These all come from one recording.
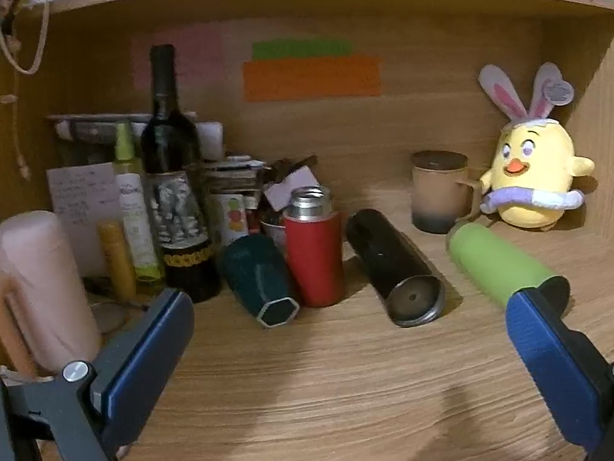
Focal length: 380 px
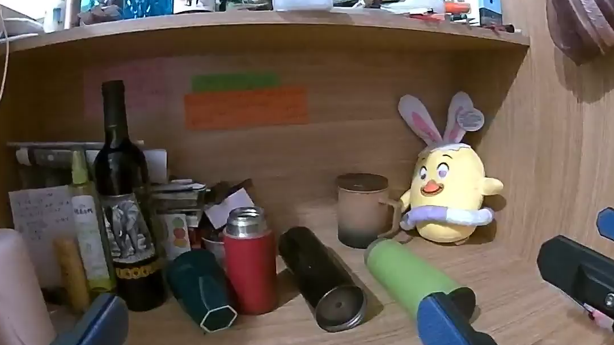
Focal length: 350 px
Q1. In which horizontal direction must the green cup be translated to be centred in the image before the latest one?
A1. left

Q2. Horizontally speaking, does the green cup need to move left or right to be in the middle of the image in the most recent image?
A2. right

